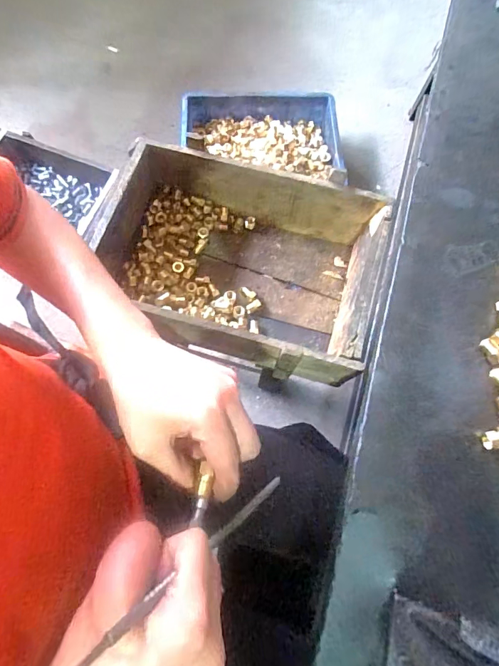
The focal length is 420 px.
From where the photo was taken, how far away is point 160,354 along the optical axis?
0.297 metres

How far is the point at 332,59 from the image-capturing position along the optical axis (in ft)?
4.321

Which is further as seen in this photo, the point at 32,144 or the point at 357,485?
the point at 32,144

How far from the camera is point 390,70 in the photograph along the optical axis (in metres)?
1.262

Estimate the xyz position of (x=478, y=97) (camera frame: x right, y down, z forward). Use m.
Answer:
(0.291, -0.300, 0.489)

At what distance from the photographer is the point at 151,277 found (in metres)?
0.582

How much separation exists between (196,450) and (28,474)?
106 mm

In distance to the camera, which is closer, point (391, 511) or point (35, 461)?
point (35, 461)

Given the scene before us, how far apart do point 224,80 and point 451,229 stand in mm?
1264

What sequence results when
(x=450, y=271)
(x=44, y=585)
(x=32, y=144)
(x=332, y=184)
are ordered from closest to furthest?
(x=44, y=585), (x=450, y=271), (x=332, y=184), (x=32, y=144)

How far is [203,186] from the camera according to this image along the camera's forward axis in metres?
0.602

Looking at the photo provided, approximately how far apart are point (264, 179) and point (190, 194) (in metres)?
0.138

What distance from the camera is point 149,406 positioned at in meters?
0.272

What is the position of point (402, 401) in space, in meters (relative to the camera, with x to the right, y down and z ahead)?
(0.141, 0.058, 0.406)

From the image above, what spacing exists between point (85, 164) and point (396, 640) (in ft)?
3.293

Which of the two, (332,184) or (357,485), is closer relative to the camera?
(357,485)

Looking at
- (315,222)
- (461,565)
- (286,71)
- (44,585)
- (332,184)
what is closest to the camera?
(44,585)

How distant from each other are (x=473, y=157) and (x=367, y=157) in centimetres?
82.8

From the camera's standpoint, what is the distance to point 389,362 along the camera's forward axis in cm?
41.5

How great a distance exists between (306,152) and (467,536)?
0.910 metres

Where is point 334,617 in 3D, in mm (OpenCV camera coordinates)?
(65, 214, 370)

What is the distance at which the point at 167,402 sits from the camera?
10.74 inches

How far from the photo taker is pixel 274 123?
1.086 m
